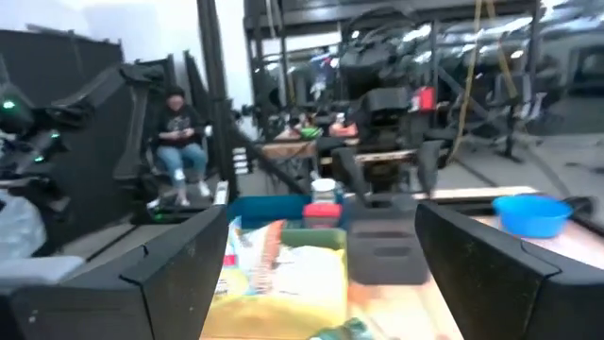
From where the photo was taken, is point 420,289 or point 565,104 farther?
point 565,104

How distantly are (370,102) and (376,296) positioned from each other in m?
0.277

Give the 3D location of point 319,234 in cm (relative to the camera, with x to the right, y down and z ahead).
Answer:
(3.3, 11.1, 51.9)

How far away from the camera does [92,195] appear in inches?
116.39

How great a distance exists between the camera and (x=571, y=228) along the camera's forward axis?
1.943ft

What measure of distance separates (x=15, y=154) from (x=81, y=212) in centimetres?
278.1

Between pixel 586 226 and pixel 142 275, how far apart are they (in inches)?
31.04

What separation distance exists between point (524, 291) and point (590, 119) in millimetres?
5685

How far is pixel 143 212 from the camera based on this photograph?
808mm

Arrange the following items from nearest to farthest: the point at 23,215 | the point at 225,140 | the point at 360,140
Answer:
the point at 360,140 < the point at 225,140 < the point at 23,215

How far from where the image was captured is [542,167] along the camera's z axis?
346.7 cm

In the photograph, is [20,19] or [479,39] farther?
[479,39]

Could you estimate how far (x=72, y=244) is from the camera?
2.730 m

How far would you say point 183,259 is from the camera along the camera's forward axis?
0.241 ft

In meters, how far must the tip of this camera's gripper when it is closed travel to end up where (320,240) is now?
0.422

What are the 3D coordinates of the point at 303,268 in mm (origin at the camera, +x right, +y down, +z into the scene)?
(5, 137, 422)

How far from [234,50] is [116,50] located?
129.5 cm

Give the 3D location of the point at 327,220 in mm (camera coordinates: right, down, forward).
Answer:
(51, 95, 567)

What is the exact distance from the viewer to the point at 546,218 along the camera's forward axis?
55.0 centimetres

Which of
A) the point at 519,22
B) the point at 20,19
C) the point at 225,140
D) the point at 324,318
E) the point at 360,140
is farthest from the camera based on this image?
the point at 519,22

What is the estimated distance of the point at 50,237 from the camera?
2.537 meters

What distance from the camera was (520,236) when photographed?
57.9 centimetres

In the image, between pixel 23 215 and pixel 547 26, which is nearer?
pixel 23 215

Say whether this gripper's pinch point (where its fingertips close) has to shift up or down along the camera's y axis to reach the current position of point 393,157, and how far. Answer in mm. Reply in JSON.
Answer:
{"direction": "up", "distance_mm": 34}

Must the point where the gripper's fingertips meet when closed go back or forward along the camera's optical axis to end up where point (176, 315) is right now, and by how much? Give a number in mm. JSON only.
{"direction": "back", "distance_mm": 38}

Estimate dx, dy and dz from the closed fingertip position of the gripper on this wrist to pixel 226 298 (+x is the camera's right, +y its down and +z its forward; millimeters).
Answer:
(-99, 140, 263)

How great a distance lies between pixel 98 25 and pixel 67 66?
0.921m
